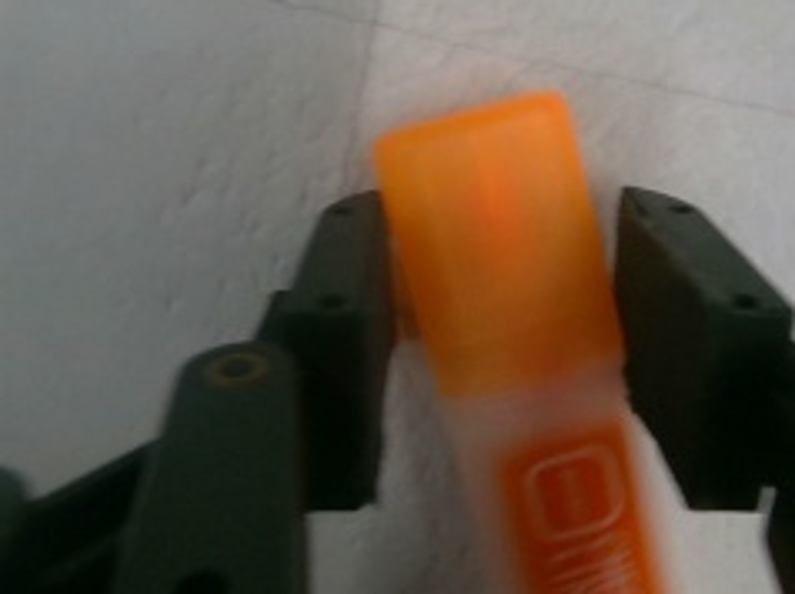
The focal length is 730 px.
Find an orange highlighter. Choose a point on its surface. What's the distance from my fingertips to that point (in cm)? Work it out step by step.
Where the fingertips would meet: pixel (497, 251), depth ≈ 11.2 cm
Orange highlighter: pixel (496, 241), depth ≈ 8.7 cm
Ahead = object depth - fingertip depth = 8.7 - 11.2 = -2.5 cm
Right of the fingertips ≈ -0.2 cm
Down from the fingertips ≈ -0.3 cm
Straight-line distance = sqrt(ahead^2 + right^2 + down^2) = sqrt((-2.5)^2 + (-0.2)^2 + (-0.3)^2) = 2.5 cm
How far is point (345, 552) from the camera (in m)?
0.115
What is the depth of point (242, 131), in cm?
10.8
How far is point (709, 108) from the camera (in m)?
0.112
